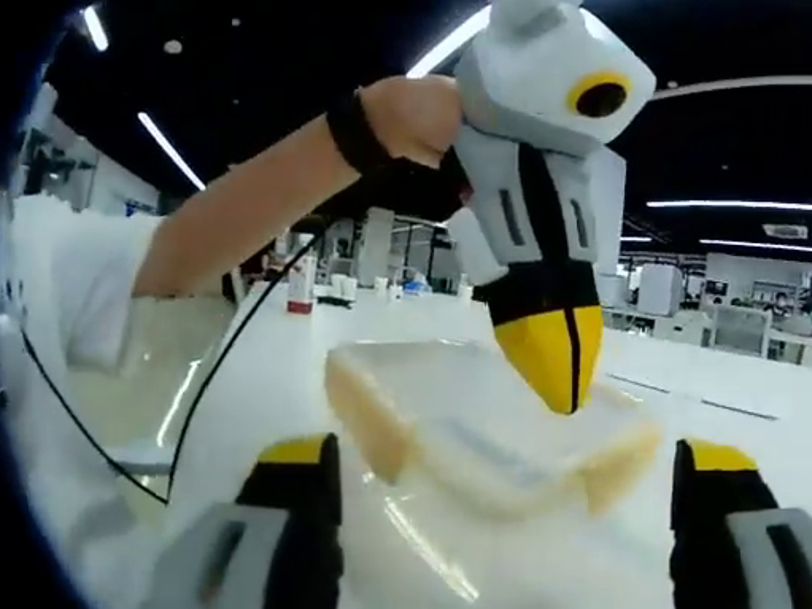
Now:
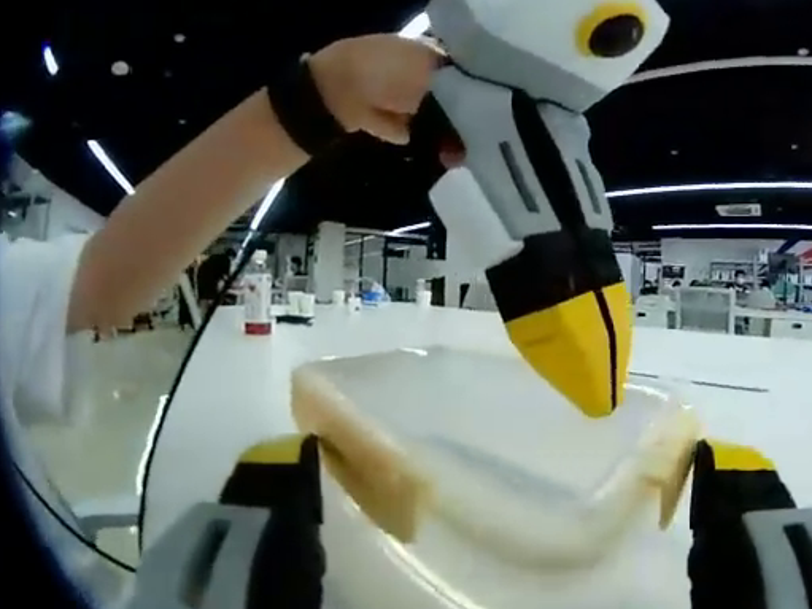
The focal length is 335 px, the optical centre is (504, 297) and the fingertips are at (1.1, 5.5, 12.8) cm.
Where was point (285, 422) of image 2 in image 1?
[317, 395]
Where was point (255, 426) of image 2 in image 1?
[288, 398]
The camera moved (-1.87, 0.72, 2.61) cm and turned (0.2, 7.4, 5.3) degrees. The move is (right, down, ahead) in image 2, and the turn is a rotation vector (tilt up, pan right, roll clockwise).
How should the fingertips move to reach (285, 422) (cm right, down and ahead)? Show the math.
Same point in image 1: (317, 395)
Lens distortion: too large to triangulate
Depth by eye ≈ 22.9 cm
Right of the camera ≈ -19.0 cm
Down from the camera ≈ 10.7 cm
Offset = (right, down, depth) - fingertips = (-19.0, 10.7, 22.9) - (1.1, 5.5, 12.8) = (-20.1, 5.2, 10.1) cm
Would closing now pinch that exact spot? no
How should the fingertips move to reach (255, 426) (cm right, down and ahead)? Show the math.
Same point in image 1: (288, 398)
Lens distortion: too large to triangulate
Depth by eye ≈ 20.5 cm
Right of the camera ≈ -20.8 cm
Down from the camera ≈ 10.7 cm
Offset = (right, down, depth) - fingertips = (-20.8, 10.7, 20.5) - (1.1, 5.5, 12.8) = (-21.9, 5.2, 7.7) cm
Would closing now pinch that exact spot? no
